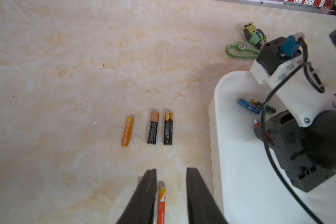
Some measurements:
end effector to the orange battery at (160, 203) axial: 5.7 cm
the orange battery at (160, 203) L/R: left
